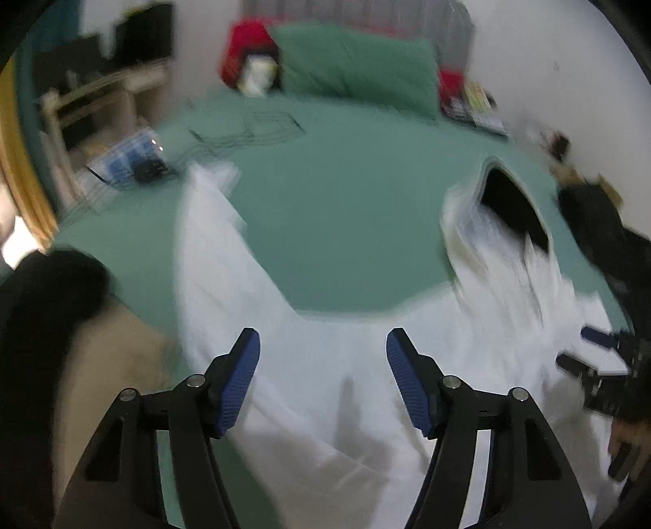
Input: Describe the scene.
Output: A gripper with two dark, blue-padded jaws is in front of a bed with a green sheet, where a white garment is spread out. A green pillow and some red fabric lie by the grey headboard. Another dark gripper is at the right edge, and there is a cluttered wooden stand at the back left.
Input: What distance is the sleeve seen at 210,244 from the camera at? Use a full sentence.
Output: Along the camera's viewing axis, the sleeve seen at 210,244 is 9.1 inches out.
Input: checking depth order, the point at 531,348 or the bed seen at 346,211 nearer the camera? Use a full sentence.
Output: In the depth comparison of the point at 531,348 and the bed seen at 346,211, the closer one is the point at 531,348.
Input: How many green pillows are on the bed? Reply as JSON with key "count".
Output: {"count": 1}
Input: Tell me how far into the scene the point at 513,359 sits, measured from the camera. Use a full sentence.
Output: The point at 513,359 sits 7.1 inches from the camera.
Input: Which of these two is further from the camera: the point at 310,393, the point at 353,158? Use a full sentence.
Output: When the point at 310,393 and the point at 353,158 are compared by camera distance, the farther is the point at 353,158.
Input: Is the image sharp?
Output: No, it's rather soft and blurry.
